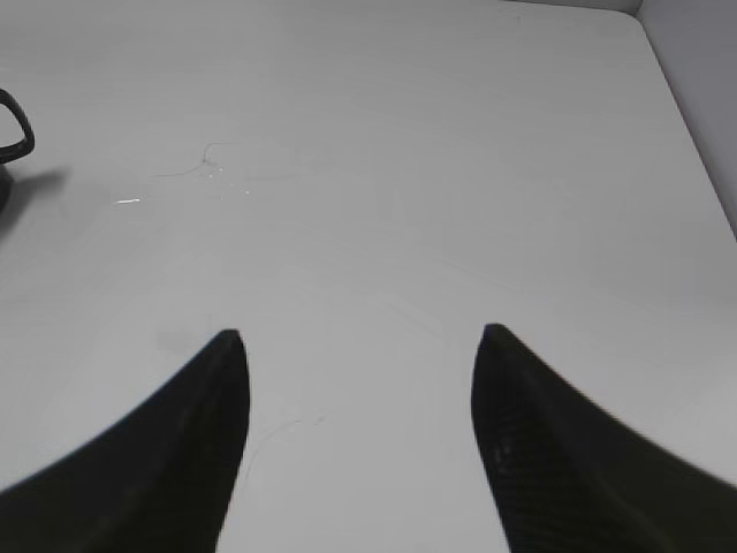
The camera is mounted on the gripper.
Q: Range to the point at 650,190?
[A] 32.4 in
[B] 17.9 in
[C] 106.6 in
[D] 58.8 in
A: [B]
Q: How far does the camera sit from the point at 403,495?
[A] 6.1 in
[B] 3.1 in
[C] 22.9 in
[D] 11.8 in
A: [D]
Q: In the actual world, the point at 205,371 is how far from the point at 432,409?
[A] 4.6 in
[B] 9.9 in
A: [B]
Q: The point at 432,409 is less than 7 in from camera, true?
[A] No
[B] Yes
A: [A]
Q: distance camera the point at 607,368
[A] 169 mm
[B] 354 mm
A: [B]
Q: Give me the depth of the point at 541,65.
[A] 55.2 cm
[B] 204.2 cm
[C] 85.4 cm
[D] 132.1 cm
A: [A]
